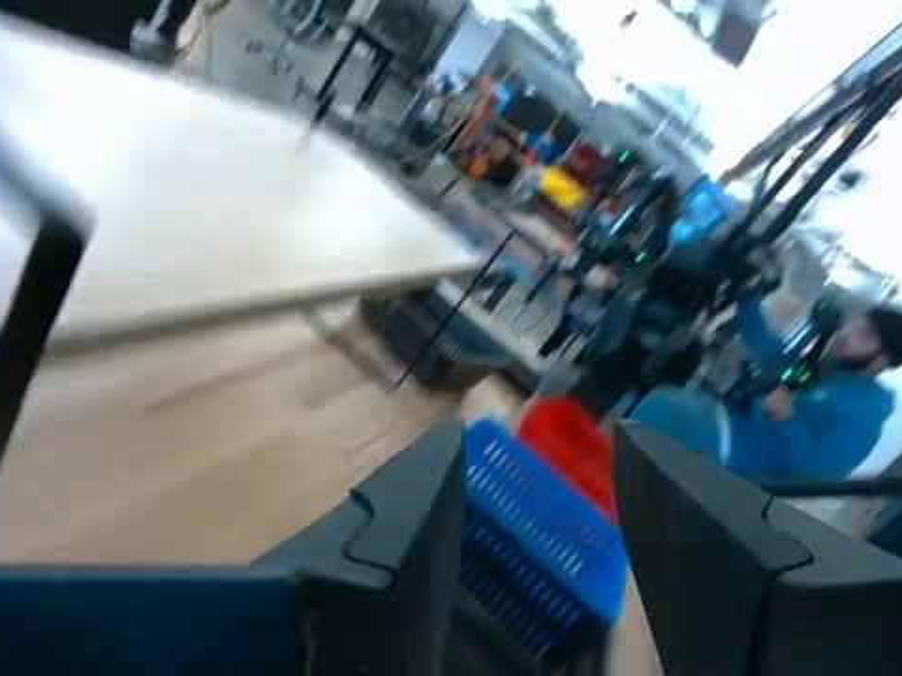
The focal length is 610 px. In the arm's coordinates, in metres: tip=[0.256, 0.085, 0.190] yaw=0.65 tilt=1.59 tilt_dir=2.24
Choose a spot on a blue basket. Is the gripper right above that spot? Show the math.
Blue basket: at (513, 543)
Spot straight below the gripper: (382, 649)
Error right in the picture ~ 0.109 m
Error up in the picture ~ 0.223 m
Picture right, in the arm's axes = (cos(yaw), sin(yaw)) = (cos(0.65), sin(0.65)) = (0.796, 0.605)
Picture up, in the arm's axes = (-sin(yaw), cos(yaw)) = (-0.605, 0.796)
Move = error right * picture right + error up * picture up = 0.109 * (0.796, 0.605) + 0.223 * (-0.605, 0.796) = (-0.048, 0.243) m
Goal = tip + move = (0.256, 0.085) + (-0.048, 0.243) = (0.208, 0.328) m
Length of the move = sqrt((-0.048)**2 + 0.243**2) = 0.248 m
Lined up (within 0.02 m)? 0.248 >= 0.02, so no
